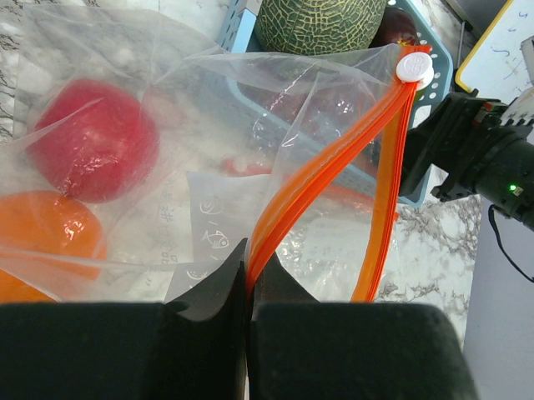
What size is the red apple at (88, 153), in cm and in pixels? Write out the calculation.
Physical span ~ 9.5 cm
Edges: (59, 190), (133, 97)
Apparent span = sqrt((133 - 59)**2 + (190 - 97)**2) = 119 px
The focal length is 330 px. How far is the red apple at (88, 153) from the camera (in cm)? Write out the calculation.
Distance = focal length * physical span / apparent span = 330 * 9.5 / 119 = 26.3 cm
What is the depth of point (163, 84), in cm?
28.7
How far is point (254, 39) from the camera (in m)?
0.312
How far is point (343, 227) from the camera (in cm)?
39.9
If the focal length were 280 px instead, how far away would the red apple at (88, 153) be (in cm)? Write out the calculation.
Distance = focal length * physical span / apparent span = 280 * 9.5 / 119 = 22.4 cm
